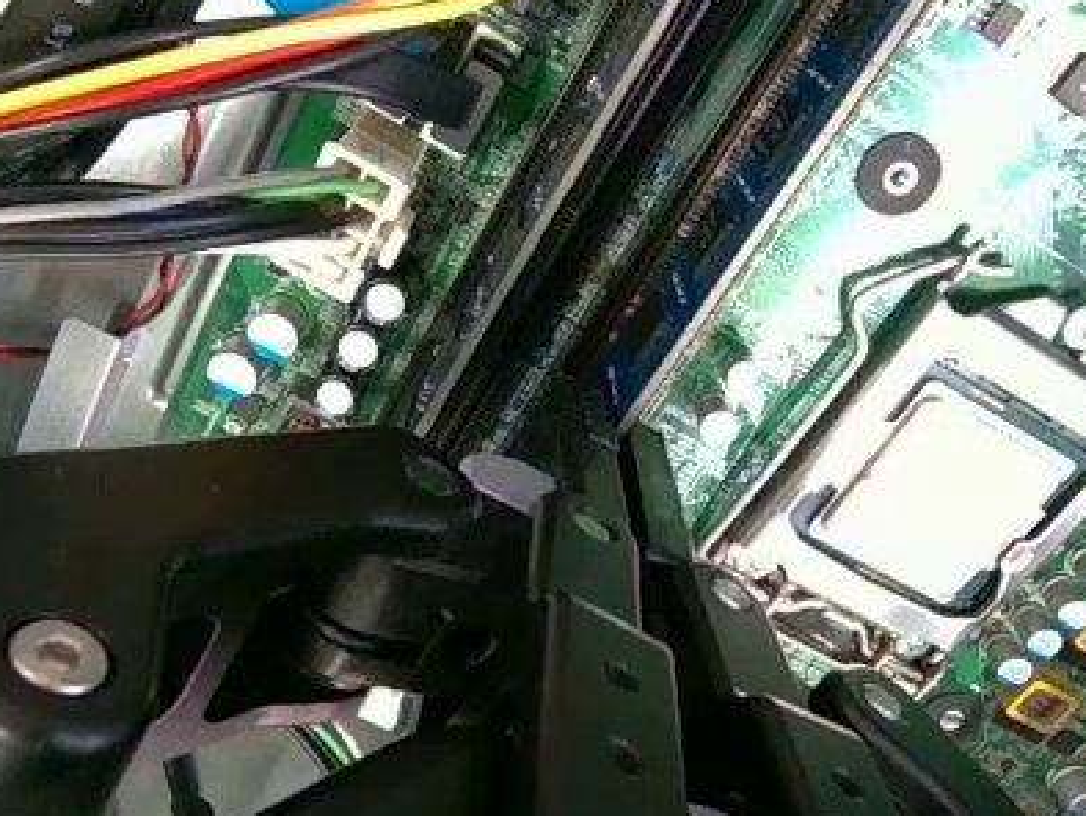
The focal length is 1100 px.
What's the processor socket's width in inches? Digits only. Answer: 2.2
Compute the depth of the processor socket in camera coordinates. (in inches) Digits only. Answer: 6.8
